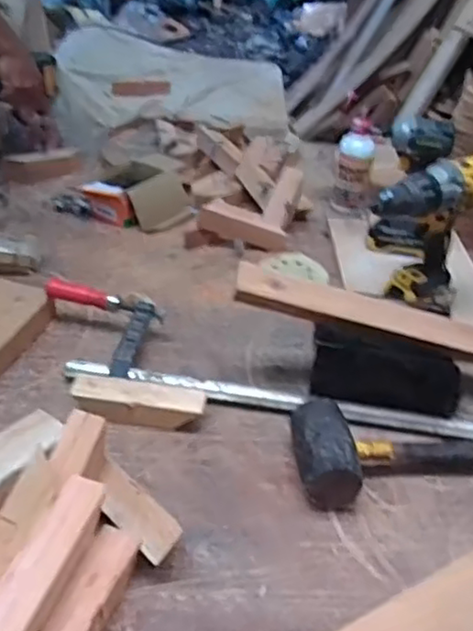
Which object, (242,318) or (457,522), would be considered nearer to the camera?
(457,522)

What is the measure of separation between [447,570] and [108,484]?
1.151ft

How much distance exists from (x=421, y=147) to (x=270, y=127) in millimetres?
722

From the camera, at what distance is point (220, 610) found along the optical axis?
0.646 m

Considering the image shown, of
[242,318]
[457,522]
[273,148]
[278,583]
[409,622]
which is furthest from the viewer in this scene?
[273,148]

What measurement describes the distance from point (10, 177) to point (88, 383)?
697mm

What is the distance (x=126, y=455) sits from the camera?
0.798 metres

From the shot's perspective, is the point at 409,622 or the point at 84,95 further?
the point at 84,95

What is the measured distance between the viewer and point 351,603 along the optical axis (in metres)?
0.660

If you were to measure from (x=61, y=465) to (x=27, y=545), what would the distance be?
0.094 m

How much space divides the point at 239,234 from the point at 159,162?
0.261m

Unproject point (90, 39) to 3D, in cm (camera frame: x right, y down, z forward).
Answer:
(-41.7, -78.7, 189.6)

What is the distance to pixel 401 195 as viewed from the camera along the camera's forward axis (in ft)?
2.869

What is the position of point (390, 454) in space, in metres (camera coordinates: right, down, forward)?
(0.180, 0.161, 0.775)

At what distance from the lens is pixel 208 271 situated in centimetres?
113.3

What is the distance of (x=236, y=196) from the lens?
1.323 m

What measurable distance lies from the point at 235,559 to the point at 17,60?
893mm

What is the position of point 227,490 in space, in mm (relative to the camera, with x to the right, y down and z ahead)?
(-9, 197, 766)

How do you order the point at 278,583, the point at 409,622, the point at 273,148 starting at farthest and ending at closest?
the point at 273,148 → the point at 278,583 → the point at 409,622

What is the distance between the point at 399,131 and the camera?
42.34 inches

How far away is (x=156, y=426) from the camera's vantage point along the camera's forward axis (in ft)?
2.703

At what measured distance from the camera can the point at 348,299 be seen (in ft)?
2.865

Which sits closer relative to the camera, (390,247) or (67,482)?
(67,482)
